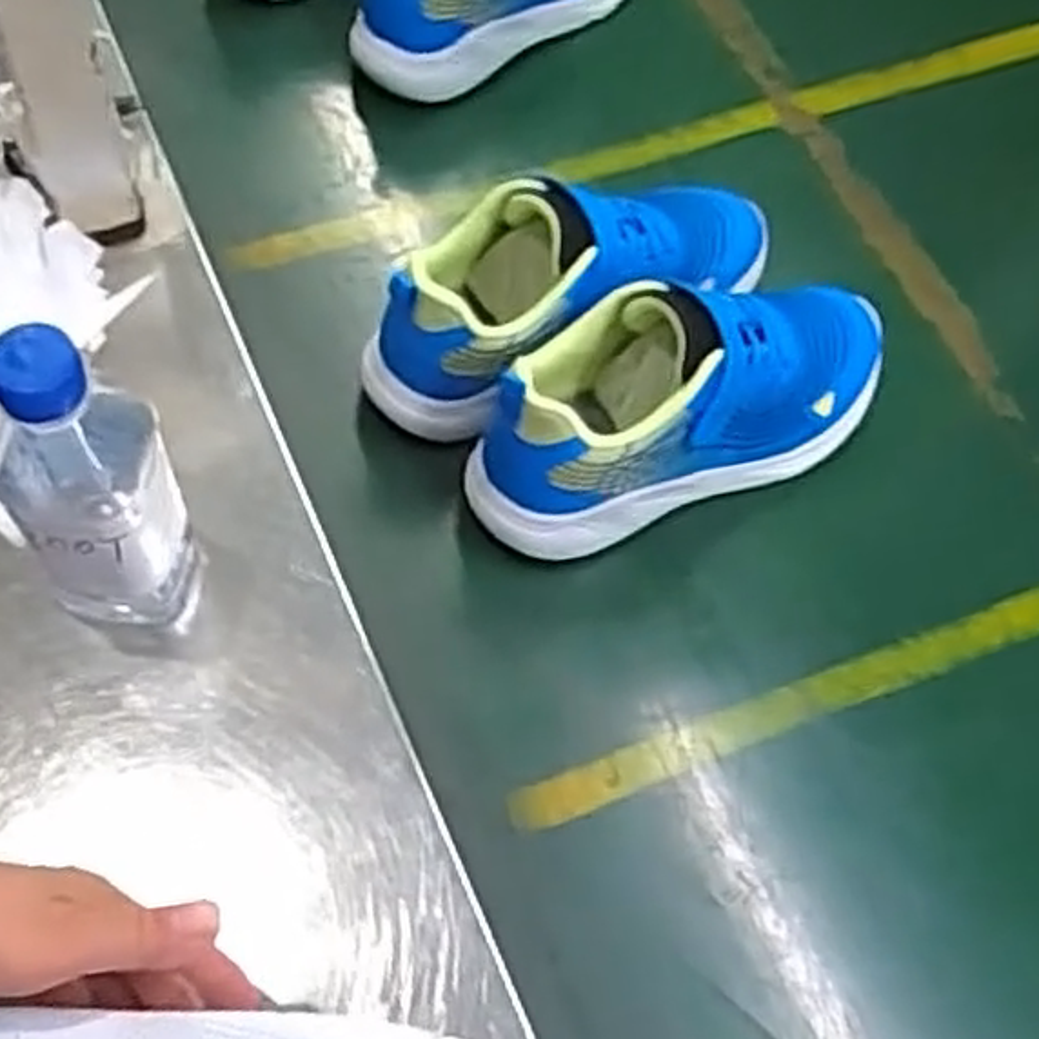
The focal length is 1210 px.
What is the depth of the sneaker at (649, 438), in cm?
59.3
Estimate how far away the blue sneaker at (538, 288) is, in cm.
62.5
